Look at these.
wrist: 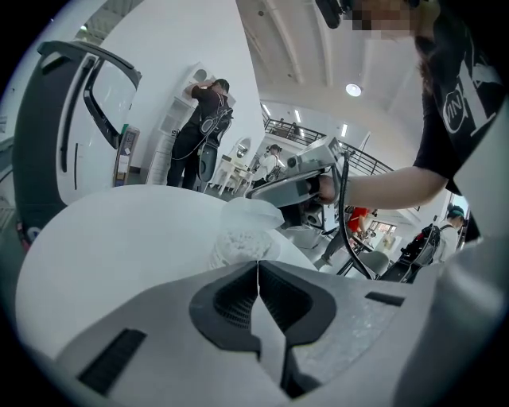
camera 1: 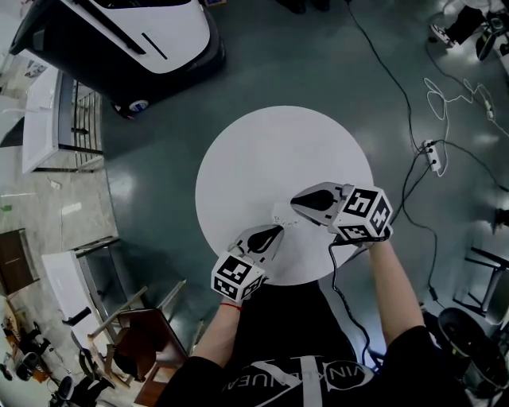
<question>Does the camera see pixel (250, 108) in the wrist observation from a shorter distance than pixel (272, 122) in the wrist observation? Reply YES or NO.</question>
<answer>YES.</answer>
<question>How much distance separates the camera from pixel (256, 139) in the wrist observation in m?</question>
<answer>3.36</answer>
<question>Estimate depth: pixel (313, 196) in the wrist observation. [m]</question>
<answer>0.18</answer>
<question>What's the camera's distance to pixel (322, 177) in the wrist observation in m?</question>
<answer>0.16</answer>
